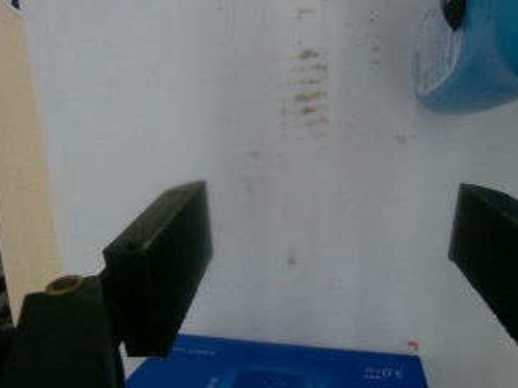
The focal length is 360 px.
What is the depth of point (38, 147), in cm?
36.5
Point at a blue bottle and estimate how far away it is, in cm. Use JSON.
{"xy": [505, 46], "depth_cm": 11.1}
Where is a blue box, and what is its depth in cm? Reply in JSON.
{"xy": [210, 362], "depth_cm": 31.1}
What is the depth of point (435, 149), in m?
0.289
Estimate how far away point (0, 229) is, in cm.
39.1
